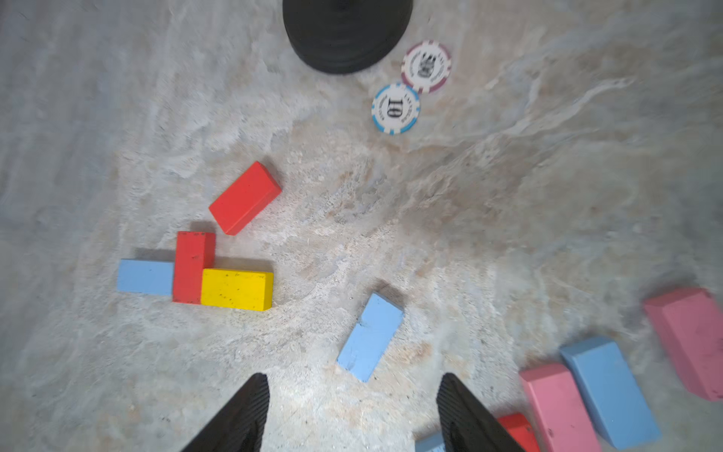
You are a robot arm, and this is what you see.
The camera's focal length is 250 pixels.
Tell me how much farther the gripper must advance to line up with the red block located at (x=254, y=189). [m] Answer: Approx. 0.150 m.
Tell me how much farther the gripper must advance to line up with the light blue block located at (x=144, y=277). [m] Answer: Approx. 0.132 m.
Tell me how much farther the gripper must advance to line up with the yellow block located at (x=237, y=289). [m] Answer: Approx. 0.113 m.
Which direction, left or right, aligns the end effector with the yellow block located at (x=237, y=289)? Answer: My answer: left.
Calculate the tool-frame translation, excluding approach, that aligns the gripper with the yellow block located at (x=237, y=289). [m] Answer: It's 0.099 m left and 0.046 m down.
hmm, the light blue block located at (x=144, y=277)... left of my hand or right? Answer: Pretty sure it's left.
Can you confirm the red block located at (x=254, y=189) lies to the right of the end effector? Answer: No.
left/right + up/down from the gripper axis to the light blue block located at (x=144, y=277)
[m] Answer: Go 0.194 m left and 0.048 m down.
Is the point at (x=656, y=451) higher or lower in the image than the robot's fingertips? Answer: The point at (x=656, y=451) is lower in the image.
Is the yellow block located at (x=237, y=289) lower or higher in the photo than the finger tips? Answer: In the photo, the yellow block located at (x=237, y=289) appears higher than the finger tips.
